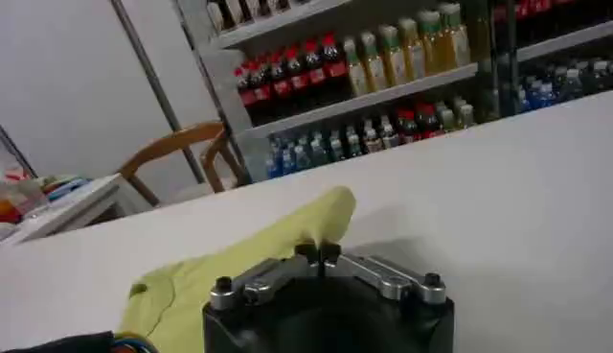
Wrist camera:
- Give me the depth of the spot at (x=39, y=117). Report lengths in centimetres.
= 209.0
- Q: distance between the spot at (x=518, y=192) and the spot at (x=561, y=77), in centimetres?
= 111.1
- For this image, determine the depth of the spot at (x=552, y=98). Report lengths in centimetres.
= 110.2
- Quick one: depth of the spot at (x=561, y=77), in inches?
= 43.6
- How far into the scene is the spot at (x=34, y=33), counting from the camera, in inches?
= 72.4
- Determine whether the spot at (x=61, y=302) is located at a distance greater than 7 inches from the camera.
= yes
